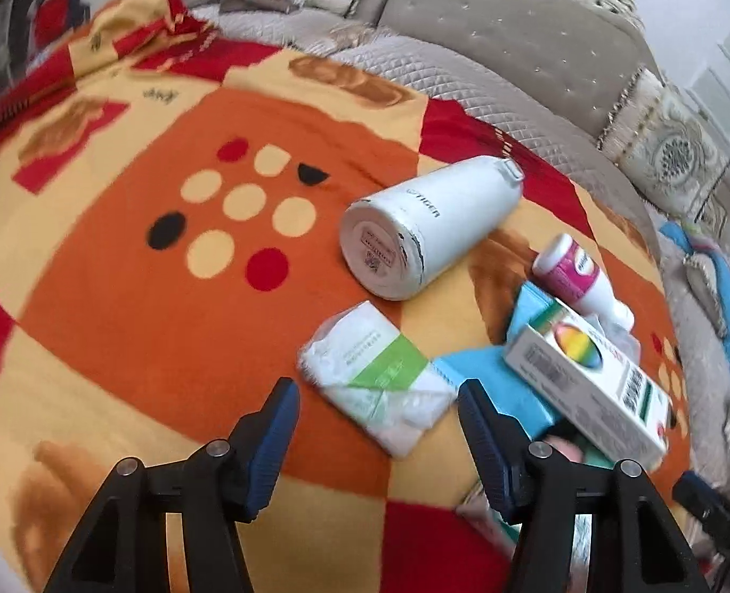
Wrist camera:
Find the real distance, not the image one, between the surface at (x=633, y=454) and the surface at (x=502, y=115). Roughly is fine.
I'd say 99 cm.
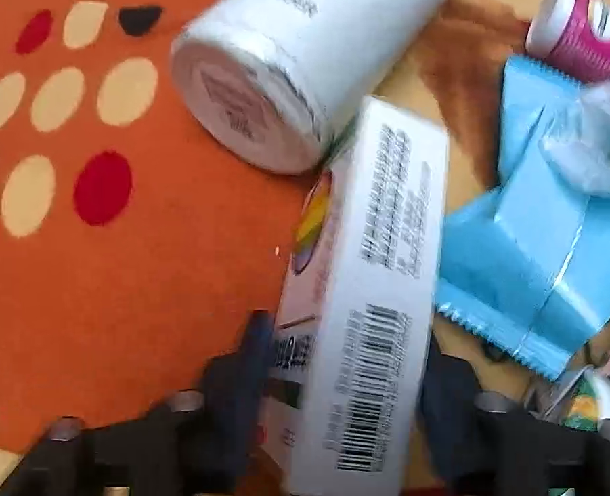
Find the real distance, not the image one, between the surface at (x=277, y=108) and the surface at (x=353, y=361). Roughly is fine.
I'd say 7 cm.
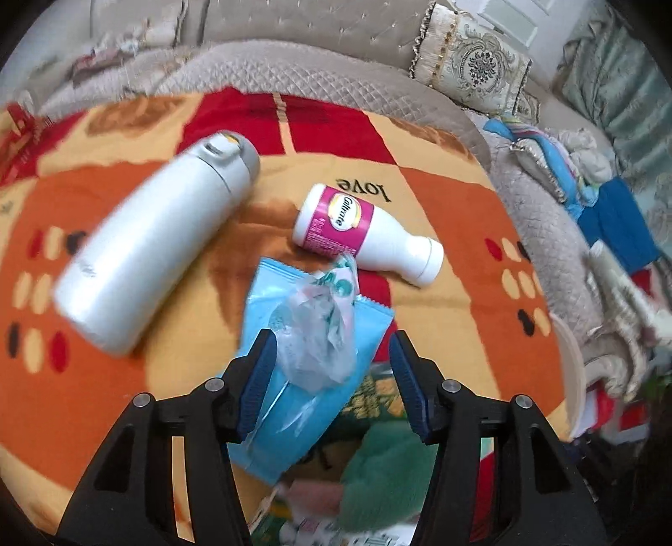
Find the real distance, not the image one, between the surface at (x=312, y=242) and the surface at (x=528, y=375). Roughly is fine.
I'd say 25 cm.
